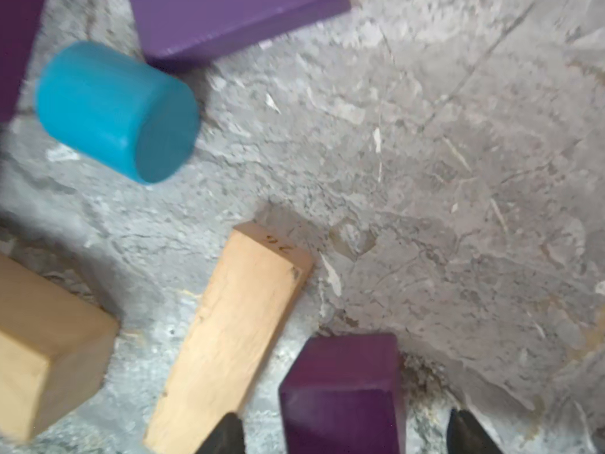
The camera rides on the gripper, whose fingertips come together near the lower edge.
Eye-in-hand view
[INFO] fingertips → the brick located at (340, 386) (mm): 11
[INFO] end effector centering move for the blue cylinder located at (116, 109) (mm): 60 to the left, then 66 up
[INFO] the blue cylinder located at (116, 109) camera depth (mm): 99
